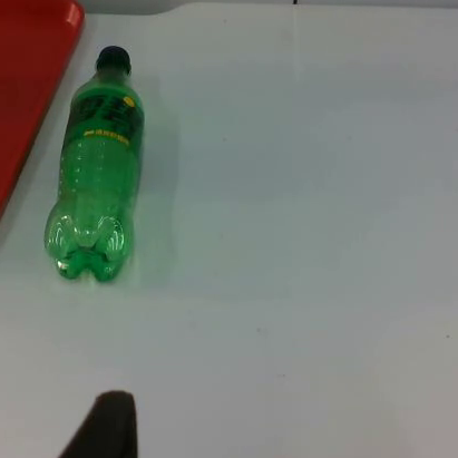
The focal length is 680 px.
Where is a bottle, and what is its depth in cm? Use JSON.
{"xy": [89, 226], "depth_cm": 46.2}
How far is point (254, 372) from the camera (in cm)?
44.0
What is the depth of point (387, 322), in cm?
46.5
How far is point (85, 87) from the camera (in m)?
0.55
